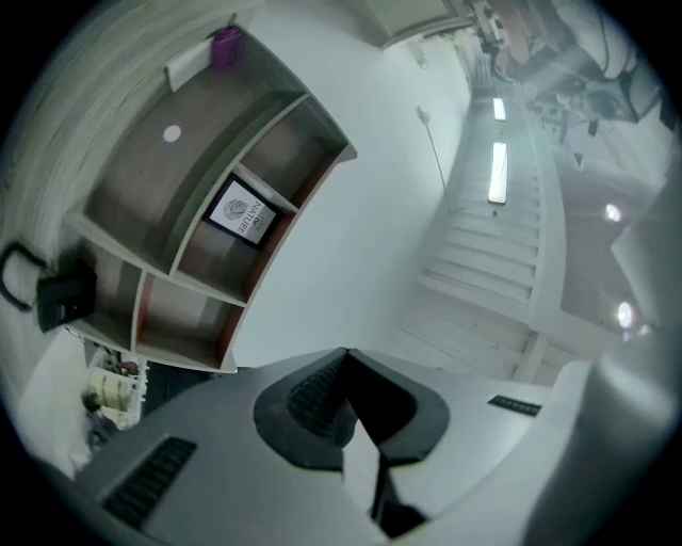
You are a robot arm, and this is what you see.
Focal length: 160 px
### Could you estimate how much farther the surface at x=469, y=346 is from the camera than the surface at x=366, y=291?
18.7 cm

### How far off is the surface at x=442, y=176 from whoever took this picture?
135.8 cm

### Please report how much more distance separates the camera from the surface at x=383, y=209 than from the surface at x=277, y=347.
20.5 cm

